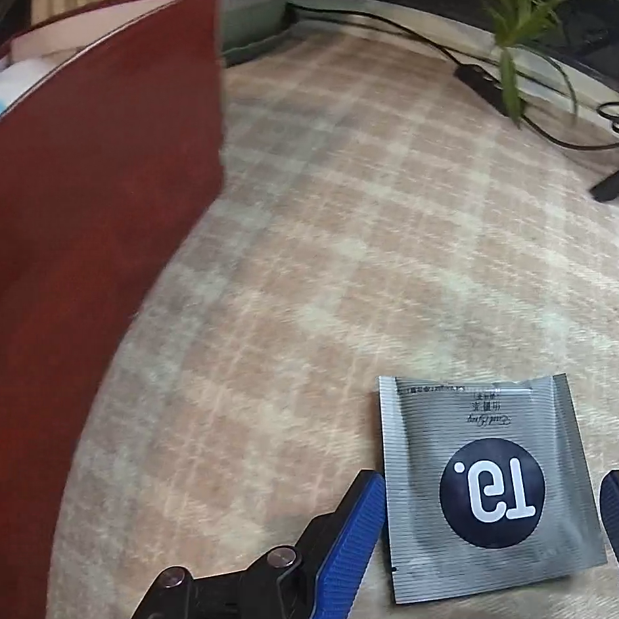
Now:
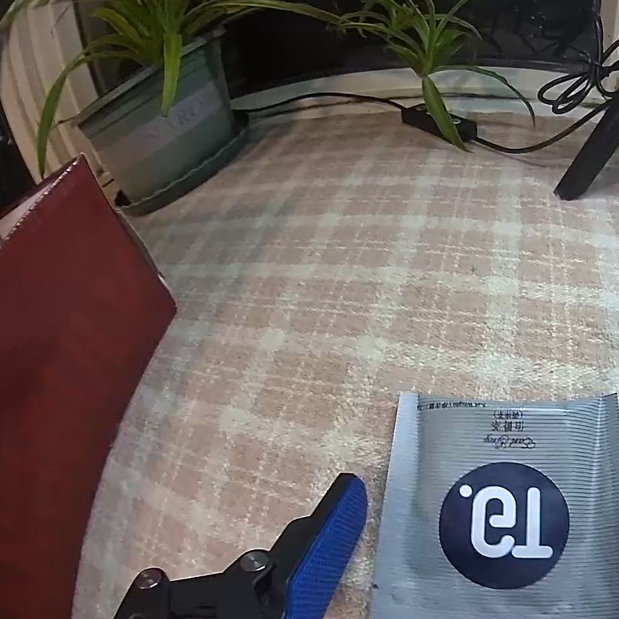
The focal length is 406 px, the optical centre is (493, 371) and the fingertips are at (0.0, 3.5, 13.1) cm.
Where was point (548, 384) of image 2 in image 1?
[591, 346]
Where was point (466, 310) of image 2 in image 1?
[531, 271]
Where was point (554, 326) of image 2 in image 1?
[593, 303]
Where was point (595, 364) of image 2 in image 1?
out of view
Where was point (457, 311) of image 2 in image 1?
[525, 270]
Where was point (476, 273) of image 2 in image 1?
[536, 242]
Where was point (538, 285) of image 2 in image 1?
[581, 267]
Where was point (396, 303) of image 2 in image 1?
[474, 248]
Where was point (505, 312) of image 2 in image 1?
[560, 282]
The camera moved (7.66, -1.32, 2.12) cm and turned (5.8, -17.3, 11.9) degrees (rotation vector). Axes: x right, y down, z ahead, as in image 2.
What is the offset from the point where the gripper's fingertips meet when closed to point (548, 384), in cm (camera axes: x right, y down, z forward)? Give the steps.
Match in image 1: (591, 346)
Lens distortion: small
Corrected for the turn = (591, 346) rotated by (-5.8, 17.3, -11.9) degrees = (730, 351)
Parallax in x = 730 - 548 = 182 px
Pixels from centre = 730 - 493 = 237 px
Depth = (focal length × move right - pixels from centre × move ahead) / parallax = (406 × 7.66 - 237 × 2.12) / 182 = (3109.96 - 502.44) / 182 = 2607.52 / 182 = 14.3 cm
Right of the camera = (x - centre x) × depth / focal length = (548 - 493) × 14.3 / 406 = 1.9 cm
Down from the camera = (y - centre y) × depth / focal length = (384 - 371) × 14.3 / 406 = 0.5 cm
Offset = (right, down, depth) - fingertips = (1.9, 0.5, 14.3) - (0.0, 3.5, 13.1) = (1.9, -3.0, 1.2) cm
Would the fingertips close on that exact spot? no
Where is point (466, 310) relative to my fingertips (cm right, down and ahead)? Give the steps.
Match in image 1: (531, 271)
Lens distortion: small
Corrected for the turn = (531, 271) rotated by (-5.8, 17.3, -11.9) degrees = (640, 289)
Parallax in x = 640 - 466 = 174 px
Pixels from centre = 640 - 493 = 147 px
Depth = (focal length × move right - pixels from centre × move ahead) / parallax = (406 × 7.66 - 147 × 2.12) / 174 = (3109.96 - 311.64) / 174 = 2798.32 / 174 = 16.1 cm
Right of the camera = (x - centre x) × depth / focal length = (466 - 493) × 16.1 / 406 = -1.1 cm
Down from the camera = (y - centre y) × depth / focal length = (310 - 371) × 16.1 / 406 = -2.4 cm
Offset = (right, down, depth) - fingertips = (-1.1, -2.4, 16.1) - (0.0, 3.5, 13.1) = (-1.1, -5.9, 3.0) cm
Would the fingertips close on that exact spot? no
